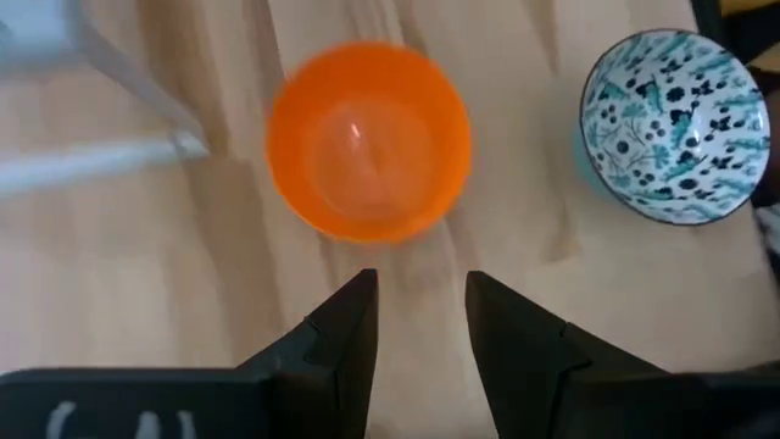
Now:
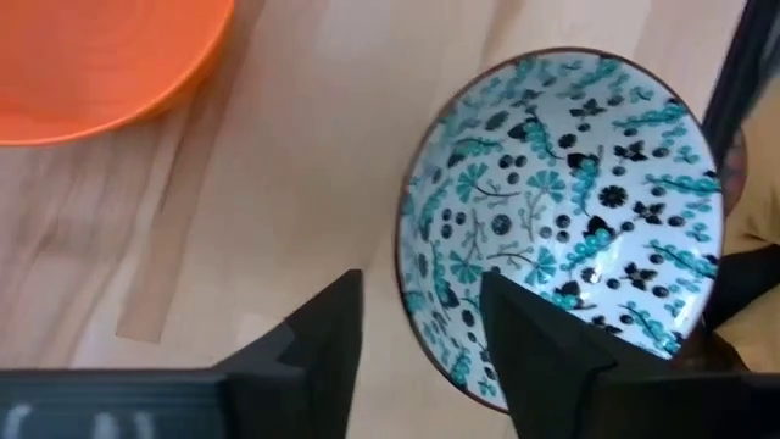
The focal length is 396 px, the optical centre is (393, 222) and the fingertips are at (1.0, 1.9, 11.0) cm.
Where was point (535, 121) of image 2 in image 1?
[609, 84]
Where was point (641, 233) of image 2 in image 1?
[705, 102]
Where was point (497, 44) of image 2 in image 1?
[555, 61]
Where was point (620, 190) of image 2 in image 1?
[678, 88]
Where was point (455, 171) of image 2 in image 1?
[585, 133]
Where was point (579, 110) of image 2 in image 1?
[630, 65]
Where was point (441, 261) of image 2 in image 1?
[608, 182]
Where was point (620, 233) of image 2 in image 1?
[693, 109]
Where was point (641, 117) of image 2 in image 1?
[666, 49]
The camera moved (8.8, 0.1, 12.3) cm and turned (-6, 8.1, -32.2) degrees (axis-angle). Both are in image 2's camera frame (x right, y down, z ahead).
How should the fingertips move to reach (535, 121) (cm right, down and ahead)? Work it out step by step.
Same point in image 1: (609, 84)
Lens distortion: too large to triangulate
Depth ≈ 15.0 cm
Right of the camera = (x − centre x) × depth / focal length = (535 − 393) × 15.0 / 396 = 5.4 cm
Down from the camera = (y − centre y) × depth / focal length = (121 − 222) × 15.0 / 396 = -3.8 cm
Offset = (right, down, depth) − fingertips = (5.4, -3.8, 15.0) − (1.0, 1.9, 11.0) = (4.4, -5.7, 4.0) cm
Between the fingers? no
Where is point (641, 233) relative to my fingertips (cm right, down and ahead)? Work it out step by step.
Same point in image 1: (705, 102)
Lens distortion: small, but the shift is too small to rely on once the turn is undone
Depth ≈ 15.4 cm
Right of the camera ≈ 9.8 cm
Down from the camera ≈ 0.4 cm
Offset = (right, down, depth) − fingertips = (9.8, 0.4, 15.4) − (1.0, 1.9, 11.0) = (8.8, -1.5, 4.4) cm
Between the fingers? no
